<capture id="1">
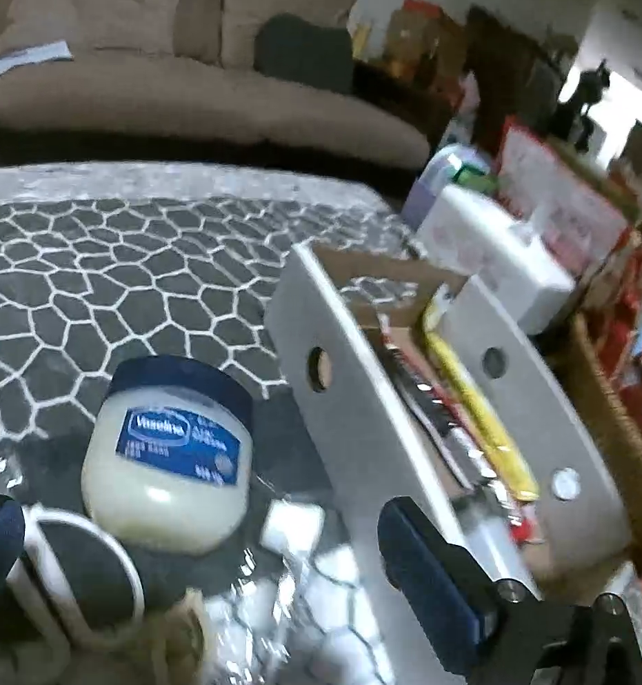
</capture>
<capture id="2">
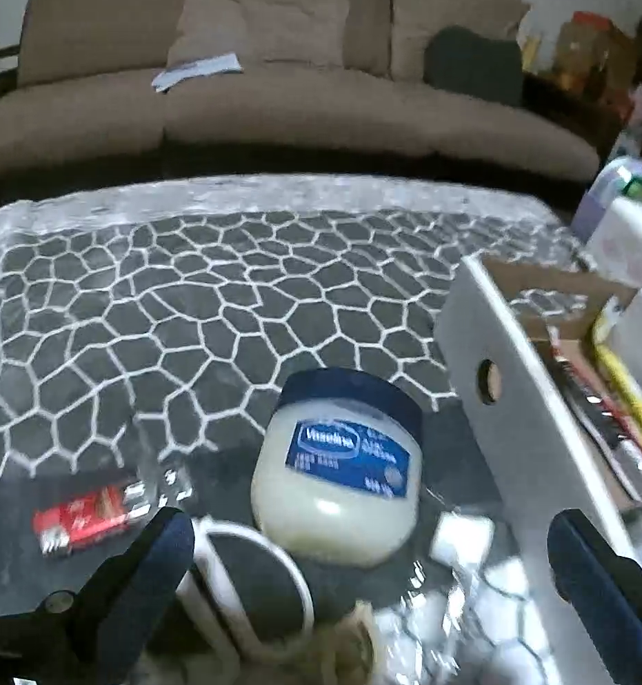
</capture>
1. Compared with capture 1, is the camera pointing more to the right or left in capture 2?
left
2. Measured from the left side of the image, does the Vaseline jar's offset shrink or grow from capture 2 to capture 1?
shrink
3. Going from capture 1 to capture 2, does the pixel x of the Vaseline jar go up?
yes
